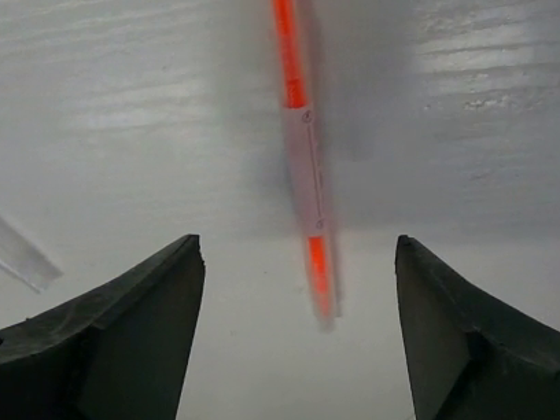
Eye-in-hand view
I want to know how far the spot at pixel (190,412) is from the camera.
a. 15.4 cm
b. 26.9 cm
b

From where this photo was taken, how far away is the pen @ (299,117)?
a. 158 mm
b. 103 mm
a

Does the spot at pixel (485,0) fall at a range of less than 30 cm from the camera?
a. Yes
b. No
a

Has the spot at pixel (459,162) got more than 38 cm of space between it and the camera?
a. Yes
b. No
b

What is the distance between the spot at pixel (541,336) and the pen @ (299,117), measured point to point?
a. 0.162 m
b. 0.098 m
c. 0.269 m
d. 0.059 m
b

